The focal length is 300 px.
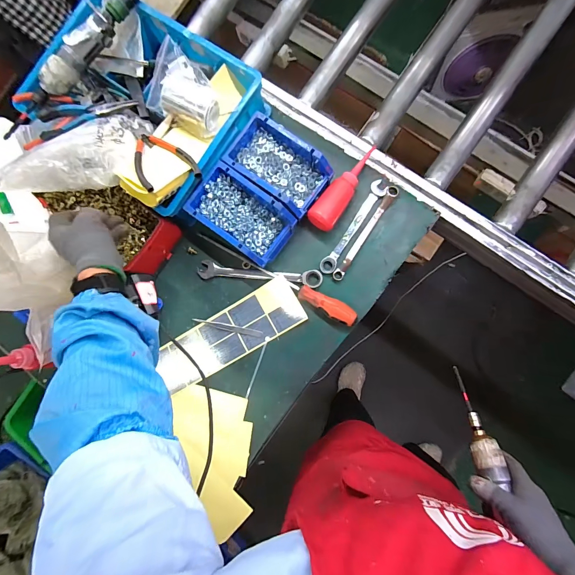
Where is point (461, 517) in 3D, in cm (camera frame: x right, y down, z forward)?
(15.1, 20.0, 25.3)

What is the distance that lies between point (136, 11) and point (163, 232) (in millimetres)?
387

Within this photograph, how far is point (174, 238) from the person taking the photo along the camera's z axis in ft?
1.875

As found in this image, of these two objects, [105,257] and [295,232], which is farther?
[295,232]

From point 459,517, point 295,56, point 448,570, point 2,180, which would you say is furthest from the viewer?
point 295,56

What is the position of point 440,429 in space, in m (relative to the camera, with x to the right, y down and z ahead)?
(0.621, 0.578, 1.188)

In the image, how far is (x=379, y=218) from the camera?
0.525 m

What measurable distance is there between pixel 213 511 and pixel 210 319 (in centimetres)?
31.5

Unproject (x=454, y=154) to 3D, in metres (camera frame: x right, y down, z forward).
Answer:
(0.315, -0.249, 0.555)

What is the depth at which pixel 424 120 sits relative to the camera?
2.741 feet

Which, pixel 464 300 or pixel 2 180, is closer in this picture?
pixel 2 180

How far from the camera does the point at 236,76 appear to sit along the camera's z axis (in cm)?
52.2

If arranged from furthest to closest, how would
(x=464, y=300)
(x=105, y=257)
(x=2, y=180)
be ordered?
(x=464, y=300) → (x=2, y=180) → (x=105, y=257)

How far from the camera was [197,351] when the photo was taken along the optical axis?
556 mm

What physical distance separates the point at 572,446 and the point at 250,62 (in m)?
1.773

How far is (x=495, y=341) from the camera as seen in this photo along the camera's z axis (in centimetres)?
120.9

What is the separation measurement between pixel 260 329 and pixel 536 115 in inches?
59.62

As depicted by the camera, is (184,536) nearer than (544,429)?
Yes

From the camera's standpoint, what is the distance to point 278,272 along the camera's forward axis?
1.795ft

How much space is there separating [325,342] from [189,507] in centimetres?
33.4

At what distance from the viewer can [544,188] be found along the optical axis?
0.528m

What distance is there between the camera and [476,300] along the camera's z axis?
1.143m

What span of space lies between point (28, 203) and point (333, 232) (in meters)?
0.591
